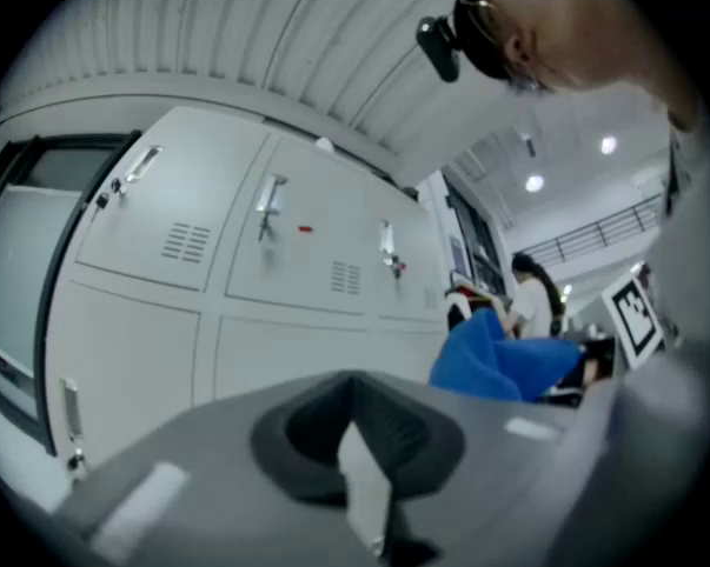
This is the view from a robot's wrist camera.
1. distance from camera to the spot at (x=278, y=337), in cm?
That's 25.6 cm.
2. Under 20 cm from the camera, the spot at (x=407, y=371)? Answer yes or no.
No.
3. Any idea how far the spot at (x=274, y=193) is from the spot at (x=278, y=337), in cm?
Estimated: 27.5 cm.
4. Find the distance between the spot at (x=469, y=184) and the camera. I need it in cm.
That's 324.3 cm.
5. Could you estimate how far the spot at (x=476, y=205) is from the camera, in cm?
I'd estimate 357.4 cm.
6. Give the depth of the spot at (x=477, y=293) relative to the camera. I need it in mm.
Estimated at 1080 mm.
